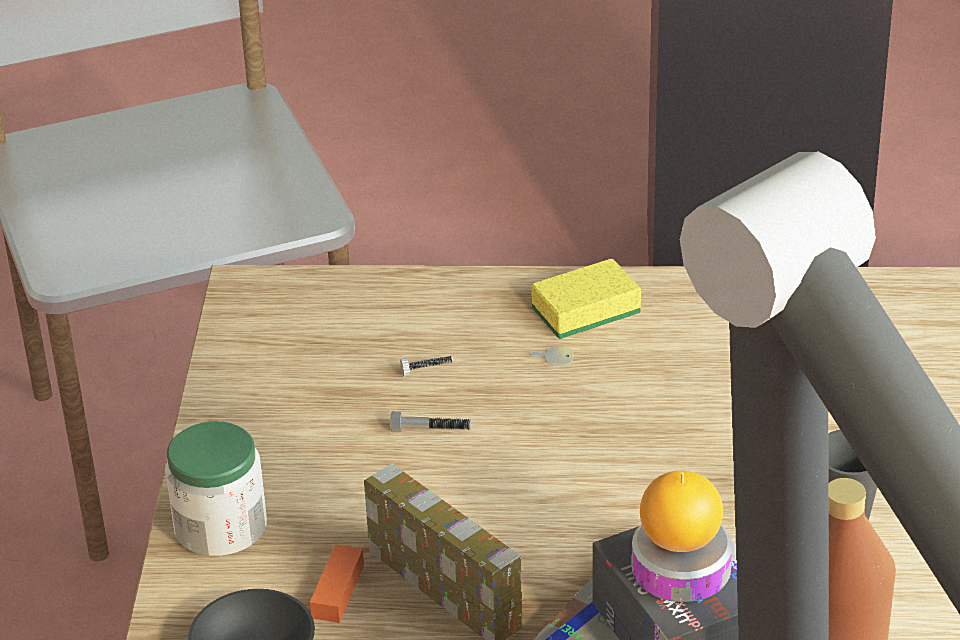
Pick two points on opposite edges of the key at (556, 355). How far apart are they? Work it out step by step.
True span ≈ 4.5 cm
Edge pixels: (529, 353), (572, 357)
Span in the image = √((572 - 529)² + (357 - 353)²) = 43 px
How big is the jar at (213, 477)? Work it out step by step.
True span ≈ 12.5 cm
Edge pixels: (206, 422), (225, 554)
Span in the image = √((225 - 206)² + (554 - 422)²) = 133 px
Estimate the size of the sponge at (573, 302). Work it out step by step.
True span ≈ 10.7 cm
Edge pixels: (538, 313), (634, 283)
Span in the image = √((634 - 538)² + (313 - 283)²) = 101 px
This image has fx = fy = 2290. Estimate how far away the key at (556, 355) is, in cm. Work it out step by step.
Distance from the camera = focal length · true span / span in the image = 2290 · 4.5 / 43 = 239.7 cm
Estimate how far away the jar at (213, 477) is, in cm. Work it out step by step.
Distance from the camera = focal length · true span / span in the image = 2290 · 12.5 / 133 = 215.2 cm
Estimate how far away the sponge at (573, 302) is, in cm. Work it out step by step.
Distance from the camera = focal length · true span / span in the image = 2290 · 10.7 / 101 = 242.6 cm
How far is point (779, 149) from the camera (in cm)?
326.1
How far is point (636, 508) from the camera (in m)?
2.19
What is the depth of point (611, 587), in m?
1.99
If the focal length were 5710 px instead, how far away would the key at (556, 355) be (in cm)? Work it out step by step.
Distance from the camera = focal length · true span / span in the image = 5710 · 4.5 / 43 = 597.6 cm
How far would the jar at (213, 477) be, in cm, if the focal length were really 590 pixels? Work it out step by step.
Distance from the camera = focal length · true span / span in the image = 590 · 12.5 / 133 = 55.5 cm
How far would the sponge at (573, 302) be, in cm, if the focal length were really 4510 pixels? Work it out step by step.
Distance from the camera = focal length · true span / span in the image = 4510 · 10.7 / 101 = 477.8 cm
